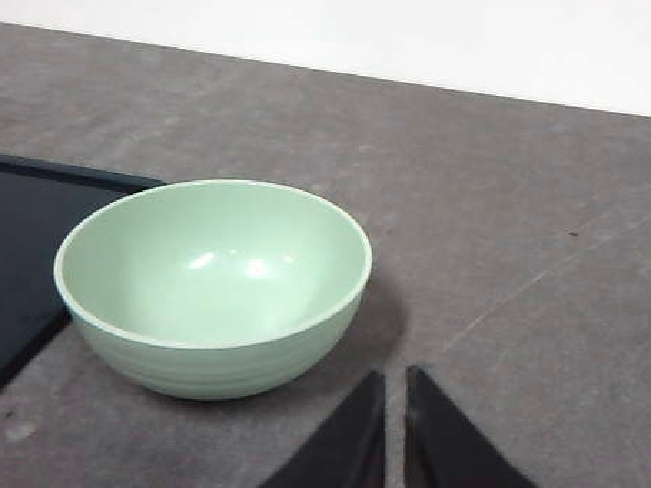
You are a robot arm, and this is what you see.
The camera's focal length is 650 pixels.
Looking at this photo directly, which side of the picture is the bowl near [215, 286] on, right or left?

Left

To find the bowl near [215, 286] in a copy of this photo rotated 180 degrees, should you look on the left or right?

Right

